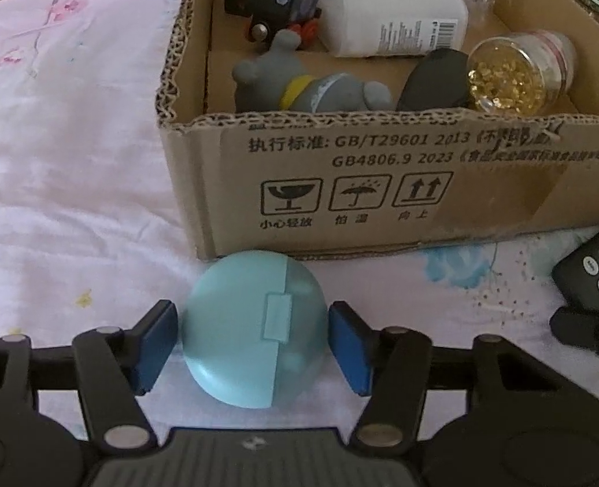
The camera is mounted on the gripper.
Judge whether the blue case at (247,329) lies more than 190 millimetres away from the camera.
no

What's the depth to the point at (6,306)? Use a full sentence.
Along the camera's viewing axis, the point at (6,306) is 151 millimetres out.

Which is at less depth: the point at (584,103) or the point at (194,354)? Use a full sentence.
Weighing the point at (584,103) against the point at (194,354) for camera distance, the nearer is the point at (194,354).

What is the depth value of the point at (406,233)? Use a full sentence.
Seen from the camera, the point at (406,233) lies at a depth of 174 millimetres.

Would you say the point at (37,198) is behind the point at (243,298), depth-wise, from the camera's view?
yes

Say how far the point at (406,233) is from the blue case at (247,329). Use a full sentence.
Between the point at (406,233) and the blue case at (247,329), the distance is 78 millimetres.

